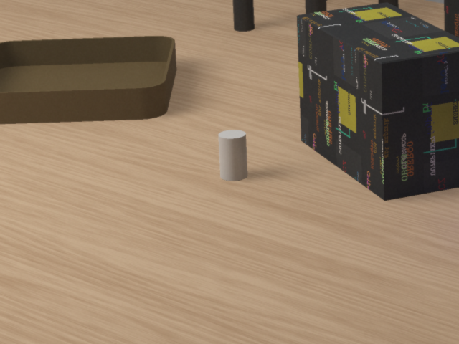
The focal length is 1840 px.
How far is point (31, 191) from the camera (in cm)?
112.9
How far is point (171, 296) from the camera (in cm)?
96.5
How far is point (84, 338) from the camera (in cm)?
92.0
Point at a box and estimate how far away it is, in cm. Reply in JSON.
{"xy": [381, 97], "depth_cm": 106.4}
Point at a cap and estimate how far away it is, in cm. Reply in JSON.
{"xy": [232, 155], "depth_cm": 112.4}
